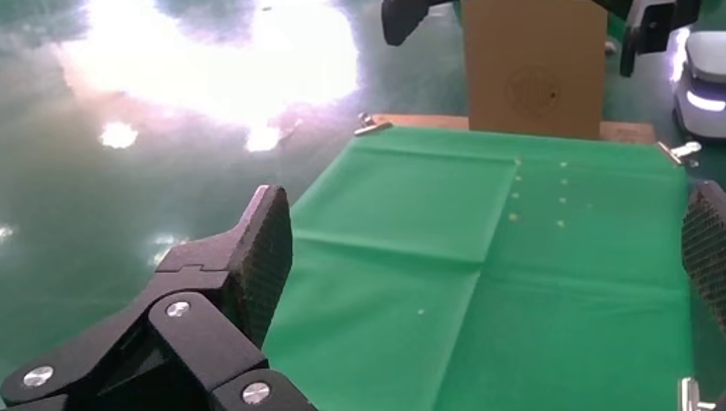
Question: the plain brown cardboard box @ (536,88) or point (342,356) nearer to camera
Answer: Point (342,356)

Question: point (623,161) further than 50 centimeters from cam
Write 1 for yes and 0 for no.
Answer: 1

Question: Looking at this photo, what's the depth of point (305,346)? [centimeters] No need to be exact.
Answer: About 74 centimeters

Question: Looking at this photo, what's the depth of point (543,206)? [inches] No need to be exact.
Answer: About 36 inches

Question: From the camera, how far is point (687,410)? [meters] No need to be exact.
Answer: About 0.61 meters

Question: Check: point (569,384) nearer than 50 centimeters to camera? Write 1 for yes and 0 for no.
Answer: 0

